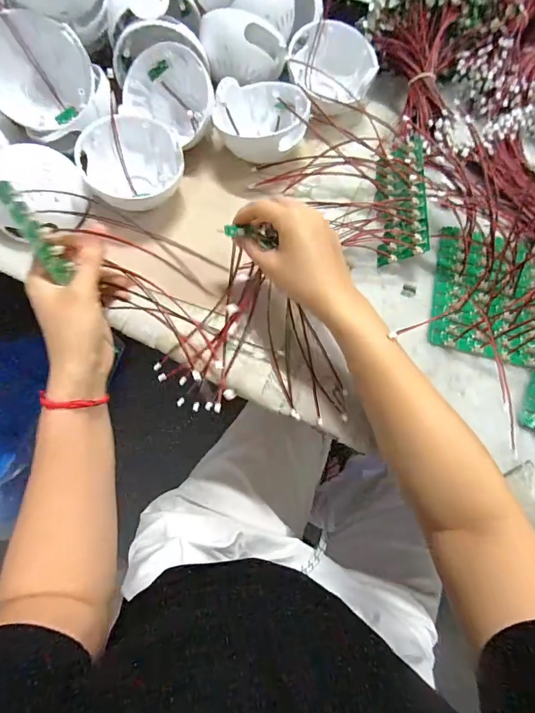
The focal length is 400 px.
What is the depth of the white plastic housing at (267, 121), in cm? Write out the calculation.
Edge pixels: (211, 117), (309, 117)
Actual size ≈ 12.6 cm
Apparent size = 309 - 211 = 98 px
Depth = focal length · actual size / apparent size = 400 · 12.6 / 98 = 51.4 cm
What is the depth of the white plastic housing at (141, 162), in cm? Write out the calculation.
Edge pixels: (74, 161), (184, 161)
Actual size ≈ 13.2 cm
Apparent size = 184 - 74 = 110 px
Depth = focal length · actual size / apparent size = 400 · 13.2 / 110 = 48.0 cm
